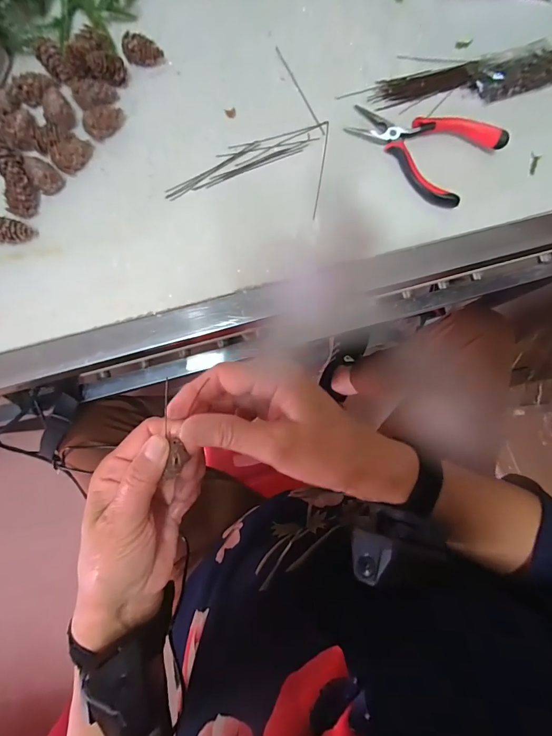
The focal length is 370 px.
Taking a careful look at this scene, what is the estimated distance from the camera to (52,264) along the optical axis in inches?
12.83

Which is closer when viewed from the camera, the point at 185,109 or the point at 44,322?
the point at 44,322

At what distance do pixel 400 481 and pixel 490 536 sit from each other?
0.330 ft

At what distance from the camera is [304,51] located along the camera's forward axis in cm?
35.9

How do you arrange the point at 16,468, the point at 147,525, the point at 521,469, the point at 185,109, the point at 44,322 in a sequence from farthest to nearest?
the point at 16,468 → the point at 521,469 → the point at 185,109 → the point at 44,322 → the point at 147,525

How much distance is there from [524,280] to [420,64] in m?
0.373

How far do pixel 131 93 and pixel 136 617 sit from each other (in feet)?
1.421

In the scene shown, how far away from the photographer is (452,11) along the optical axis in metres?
0.376

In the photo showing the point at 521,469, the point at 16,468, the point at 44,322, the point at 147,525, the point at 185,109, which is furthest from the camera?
the point at 16,468

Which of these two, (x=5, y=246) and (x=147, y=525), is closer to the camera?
(x=147, y=525)

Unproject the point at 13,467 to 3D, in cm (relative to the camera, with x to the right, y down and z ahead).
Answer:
(-78.2, 29.8, 110.0)

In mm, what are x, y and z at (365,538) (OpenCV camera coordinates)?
(52, 100, 216)

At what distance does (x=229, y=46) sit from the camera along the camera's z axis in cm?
35.9

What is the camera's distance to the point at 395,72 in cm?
36.3

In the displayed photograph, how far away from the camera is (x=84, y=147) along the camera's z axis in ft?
1.065

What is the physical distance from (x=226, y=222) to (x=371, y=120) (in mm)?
172

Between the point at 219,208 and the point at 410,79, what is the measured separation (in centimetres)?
22.9

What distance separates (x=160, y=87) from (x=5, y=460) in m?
1.144

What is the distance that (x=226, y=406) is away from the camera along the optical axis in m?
0.265

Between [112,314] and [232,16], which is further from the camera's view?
[232,16]

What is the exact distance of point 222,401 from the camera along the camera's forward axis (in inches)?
10.34

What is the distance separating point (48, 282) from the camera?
1.058ft

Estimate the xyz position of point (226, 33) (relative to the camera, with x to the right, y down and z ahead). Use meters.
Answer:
(-0.049, -0.326, 0.360)
